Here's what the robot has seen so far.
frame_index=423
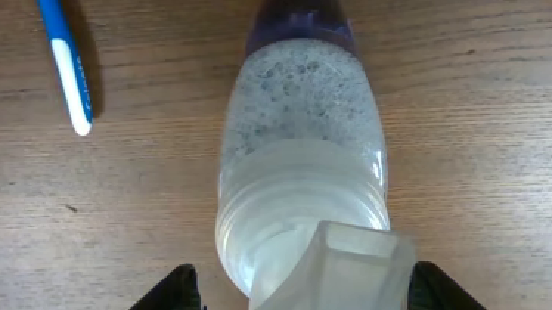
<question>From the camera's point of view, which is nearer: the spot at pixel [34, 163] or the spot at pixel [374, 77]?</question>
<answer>Going with the spot at pixel [374, 77].</answer>
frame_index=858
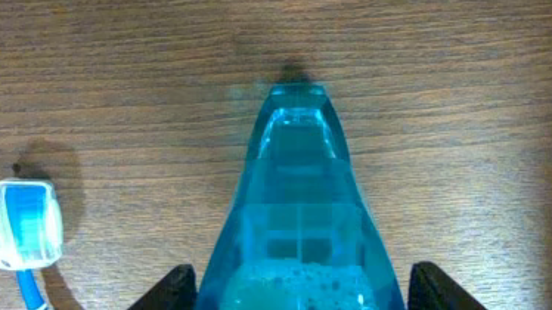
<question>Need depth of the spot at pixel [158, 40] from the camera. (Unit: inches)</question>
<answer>About 7.7 in from the camera.</answer>
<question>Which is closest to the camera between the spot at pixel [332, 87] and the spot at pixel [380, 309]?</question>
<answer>It looks like the spot at pixel [380, 309] is nearer.</answer>
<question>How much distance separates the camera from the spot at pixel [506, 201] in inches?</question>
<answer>Close to 8.1 in.</answer>
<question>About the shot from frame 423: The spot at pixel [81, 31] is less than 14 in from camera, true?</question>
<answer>Yes</answer>
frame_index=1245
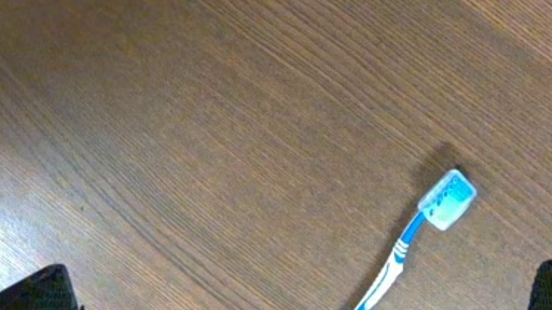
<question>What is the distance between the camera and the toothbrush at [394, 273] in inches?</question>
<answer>I'd say 12.7 in.</answer>
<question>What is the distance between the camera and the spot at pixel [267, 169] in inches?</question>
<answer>Its depth is about 13.3 in.</answer>
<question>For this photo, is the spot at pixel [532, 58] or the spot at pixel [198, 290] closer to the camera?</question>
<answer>The spot at pixel [532, 58], by the look of it.</answer>
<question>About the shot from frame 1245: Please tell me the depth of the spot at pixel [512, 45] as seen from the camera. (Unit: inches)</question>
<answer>I'd say 12.1 in.</answer>
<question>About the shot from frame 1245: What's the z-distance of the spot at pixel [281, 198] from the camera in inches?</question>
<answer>I'd estimate 13.3 in.</answer>
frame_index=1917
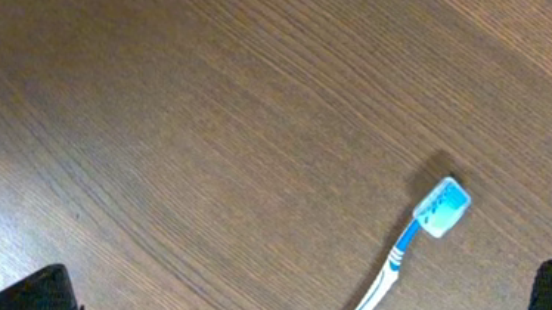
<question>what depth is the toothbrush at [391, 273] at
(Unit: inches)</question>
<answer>I'd estimate 12.8 in.</answer>
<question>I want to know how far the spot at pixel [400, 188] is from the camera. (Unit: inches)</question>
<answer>The depth is 13.0 in.</answer>
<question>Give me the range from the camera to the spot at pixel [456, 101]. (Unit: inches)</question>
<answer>That's 12.6 in.</answer>
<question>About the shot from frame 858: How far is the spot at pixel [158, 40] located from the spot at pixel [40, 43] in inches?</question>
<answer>About 1.9 in.</answer>
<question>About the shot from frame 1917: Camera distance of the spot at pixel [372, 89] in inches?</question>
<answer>Estimated at 12.9 in.</answer>
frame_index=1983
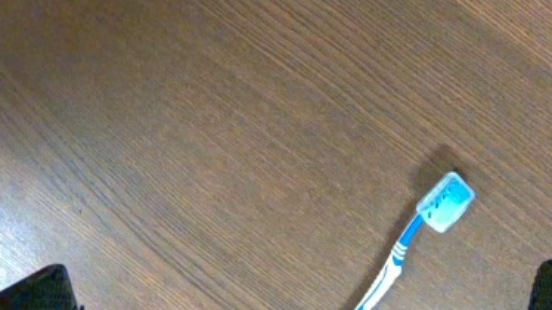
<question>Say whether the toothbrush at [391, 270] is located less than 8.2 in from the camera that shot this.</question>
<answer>No</answer>
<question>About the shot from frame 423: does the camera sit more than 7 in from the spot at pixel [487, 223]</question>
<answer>Yes</answer>
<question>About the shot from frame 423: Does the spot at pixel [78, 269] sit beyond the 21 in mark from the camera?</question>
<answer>No</answer>
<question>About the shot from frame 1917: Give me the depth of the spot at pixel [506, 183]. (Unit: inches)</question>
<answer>Its depth is about 12.6 in.</answer>
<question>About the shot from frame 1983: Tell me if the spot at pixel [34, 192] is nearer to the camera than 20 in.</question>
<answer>Yes</answer>
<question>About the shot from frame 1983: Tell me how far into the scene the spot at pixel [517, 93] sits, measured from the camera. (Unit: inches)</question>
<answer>About 12.3 in from the camera.</answer>
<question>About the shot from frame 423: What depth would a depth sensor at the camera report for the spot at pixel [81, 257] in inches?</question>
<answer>Its depth is about 11.5 in.</answer>
